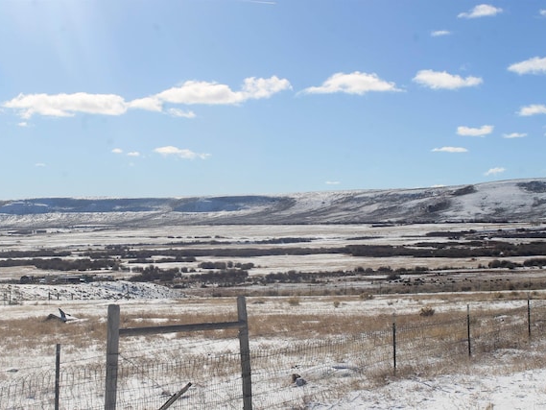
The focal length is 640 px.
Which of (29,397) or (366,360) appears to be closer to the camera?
(29,397)

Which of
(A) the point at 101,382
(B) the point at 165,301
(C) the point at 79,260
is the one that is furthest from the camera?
(C) the point at 79,260

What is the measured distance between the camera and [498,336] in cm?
1547

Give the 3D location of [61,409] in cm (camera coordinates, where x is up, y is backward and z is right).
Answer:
(-325, -1024, -335)

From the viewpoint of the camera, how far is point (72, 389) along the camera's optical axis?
37.8ft

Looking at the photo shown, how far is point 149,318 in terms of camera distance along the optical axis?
24.7m

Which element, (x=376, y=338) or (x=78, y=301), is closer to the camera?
(x=376, y=338)

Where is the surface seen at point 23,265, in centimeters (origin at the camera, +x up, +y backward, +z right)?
(-679, -7236, -2800)

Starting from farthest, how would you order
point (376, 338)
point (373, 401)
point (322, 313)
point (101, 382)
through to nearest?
point (322, 313) → point (376, 338) → point (101, 382) → point (373, 401)

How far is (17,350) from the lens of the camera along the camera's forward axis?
658 inches

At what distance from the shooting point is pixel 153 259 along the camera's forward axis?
7907cm

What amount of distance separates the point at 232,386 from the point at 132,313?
1664 centimetres

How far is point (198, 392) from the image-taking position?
11.1 meters

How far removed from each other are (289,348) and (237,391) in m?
4.61

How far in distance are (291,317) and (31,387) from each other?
12.8 metres

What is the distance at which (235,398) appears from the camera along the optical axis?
10540 millimetres

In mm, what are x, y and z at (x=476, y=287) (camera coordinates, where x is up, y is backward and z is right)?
(-5146, -39810, 12675)

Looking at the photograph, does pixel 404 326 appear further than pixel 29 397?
Yes

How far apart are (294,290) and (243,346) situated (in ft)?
111

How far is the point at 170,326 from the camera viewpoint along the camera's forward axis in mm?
8416

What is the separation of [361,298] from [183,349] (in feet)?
59.1

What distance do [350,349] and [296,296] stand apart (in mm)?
22784

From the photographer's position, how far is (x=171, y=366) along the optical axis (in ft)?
44.8
